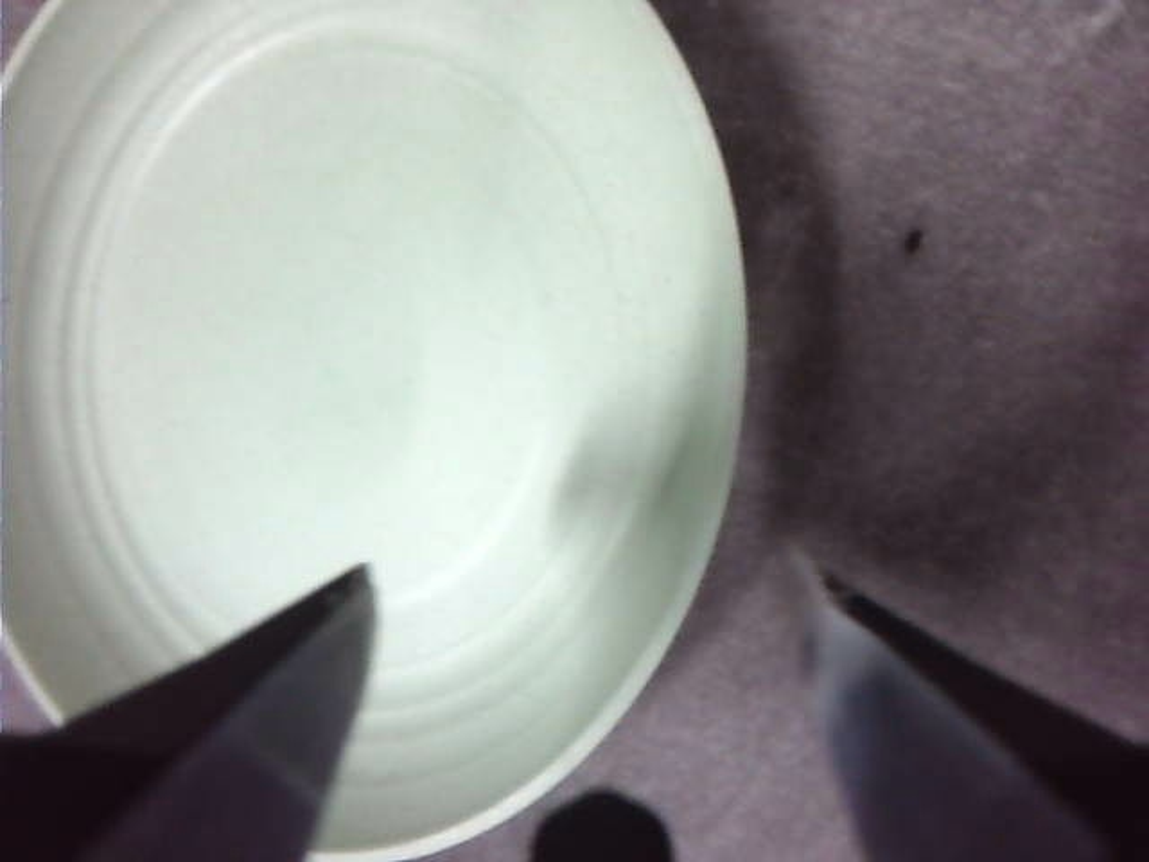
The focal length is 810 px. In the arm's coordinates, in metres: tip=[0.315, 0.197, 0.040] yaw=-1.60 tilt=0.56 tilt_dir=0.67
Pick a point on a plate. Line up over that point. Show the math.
Plate: pixel (372, 277)
Spot straight below the gripper: (617, 574)
Offset right in the picture ≈ -0.058 m
Offset up in the picture ≈ 0.059 m
Picture right, in the arm's axes = (cos(yaw), sin(yaw)) = (cos(-1.60), sin(-1.60)) = (-0.029, -1.000)
Picture up, in the arm's axes = (-sin(yaw), cos(yaw)) = (1.000, -0.029)
Move = offset right × picture right + offset up × picture up = -0.058 × (-0.029, -1.000) + 0.059 × (1.000, -0.029) = (0.061, 0.056) m
New position = tip + move = (0.315, 0.197) + (0.061, 0.056) = (0.376, 0.253) m
Length of the move = √(0.061² + 0.056²) = 0.083 m
Lined up already (within 0.02 m)? 0.083 ≥ 0.02, so no
